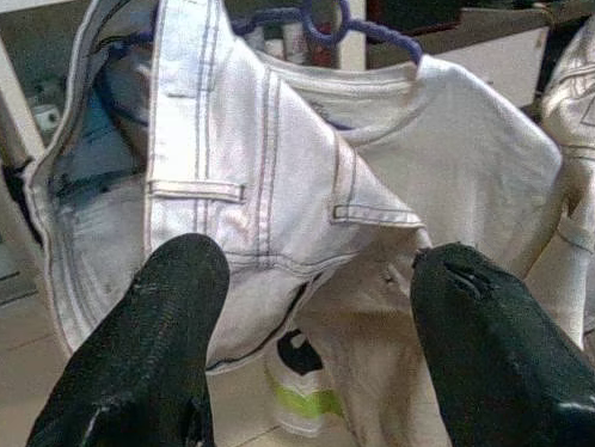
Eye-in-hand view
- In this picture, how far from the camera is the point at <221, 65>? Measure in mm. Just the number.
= 289
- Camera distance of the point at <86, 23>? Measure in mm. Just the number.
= 327
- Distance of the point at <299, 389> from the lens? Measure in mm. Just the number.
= 733
